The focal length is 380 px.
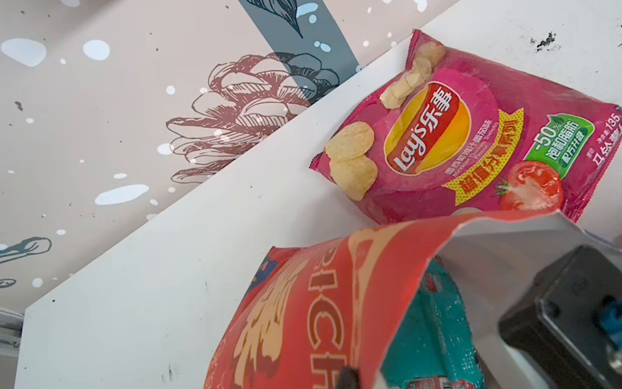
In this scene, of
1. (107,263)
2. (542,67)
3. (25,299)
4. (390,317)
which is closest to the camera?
(390,317)

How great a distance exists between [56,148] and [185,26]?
0.685 ft

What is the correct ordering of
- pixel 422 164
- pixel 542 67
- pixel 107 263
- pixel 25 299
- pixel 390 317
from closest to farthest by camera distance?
1. pixel 390 317
2. pixel 422 164
3. pixel 542 67
4. pixel 107 263
5. pixel 25 299

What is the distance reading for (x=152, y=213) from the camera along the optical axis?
607mm

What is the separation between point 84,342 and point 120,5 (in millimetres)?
387

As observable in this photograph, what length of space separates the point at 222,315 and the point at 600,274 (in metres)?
0.400

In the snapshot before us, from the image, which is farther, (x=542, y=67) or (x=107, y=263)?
(x=107, y=263)

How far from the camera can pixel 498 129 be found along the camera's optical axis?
316mm

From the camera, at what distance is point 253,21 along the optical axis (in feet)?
1.510

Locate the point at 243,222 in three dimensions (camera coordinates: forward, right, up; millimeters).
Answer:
(502, -81, -31)

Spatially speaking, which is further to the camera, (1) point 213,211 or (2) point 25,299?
(2) point 25,299

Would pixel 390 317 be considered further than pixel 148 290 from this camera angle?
No

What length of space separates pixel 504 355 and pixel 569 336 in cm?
2.2

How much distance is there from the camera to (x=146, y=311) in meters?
0.513

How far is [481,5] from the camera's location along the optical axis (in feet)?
1.538

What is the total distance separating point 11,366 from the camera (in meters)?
0.647

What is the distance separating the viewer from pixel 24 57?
1.378 ft

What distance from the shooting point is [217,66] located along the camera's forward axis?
1.587 ft

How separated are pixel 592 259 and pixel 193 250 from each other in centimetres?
47.2

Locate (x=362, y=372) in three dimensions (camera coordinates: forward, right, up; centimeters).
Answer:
(9.2, 1.3, -3.8)

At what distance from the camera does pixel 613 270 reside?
11.2 centimetres

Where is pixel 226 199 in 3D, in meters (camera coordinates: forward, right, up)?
(0.535, -0.109, -0.004)

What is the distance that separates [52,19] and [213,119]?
191 mm
